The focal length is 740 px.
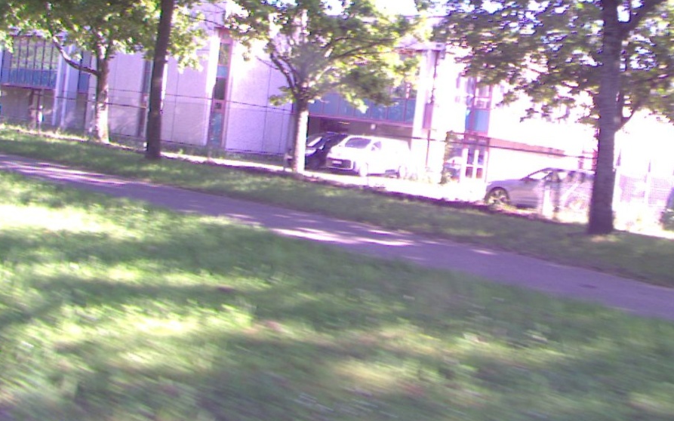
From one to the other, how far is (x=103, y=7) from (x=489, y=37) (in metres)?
11.6

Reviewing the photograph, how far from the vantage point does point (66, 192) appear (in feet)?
40.2

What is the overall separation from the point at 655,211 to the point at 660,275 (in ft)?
46.5

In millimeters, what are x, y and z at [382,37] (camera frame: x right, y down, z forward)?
(1353, -4898, 21862)

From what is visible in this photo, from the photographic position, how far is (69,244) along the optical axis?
27.1 feet

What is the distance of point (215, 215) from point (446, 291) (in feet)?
18.2

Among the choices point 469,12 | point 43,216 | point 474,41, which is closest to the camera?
point 43,216

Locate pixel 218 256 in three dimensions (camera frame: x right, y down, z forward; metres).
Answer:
(-1.13, 0.43, 7.87)

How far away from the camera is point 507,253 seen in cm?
1039

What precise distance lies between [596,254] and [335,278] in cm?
492

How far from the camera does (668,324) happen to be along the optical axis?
6.12 metres

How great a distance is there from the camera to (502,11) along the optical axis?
55.9ft

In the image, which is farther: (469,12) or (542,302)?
(469,12)

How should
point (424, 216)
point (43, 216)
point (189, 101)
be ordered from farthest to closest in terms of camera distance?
point (189, 101) → point (424, 216) → point (43, 216)

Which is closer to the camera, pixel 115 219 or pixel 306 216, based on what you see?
pixel 115 219

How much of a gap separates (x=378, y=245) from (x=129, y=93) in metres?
37.4

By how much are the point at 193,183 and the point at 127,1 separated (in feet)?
30.8

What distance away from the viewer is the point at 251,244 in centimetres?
886

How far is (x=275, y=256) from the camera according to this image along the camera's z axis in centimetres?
803

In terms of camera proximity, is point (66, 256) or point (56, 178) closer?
point (66, 256)

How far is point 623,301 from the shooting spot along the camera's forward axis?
7.51 m

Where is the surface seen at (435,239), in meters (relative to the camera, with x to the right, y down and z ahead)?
(1.49, 0.43, 11.17)

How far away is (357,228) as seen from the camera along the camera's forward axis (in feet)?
38.6
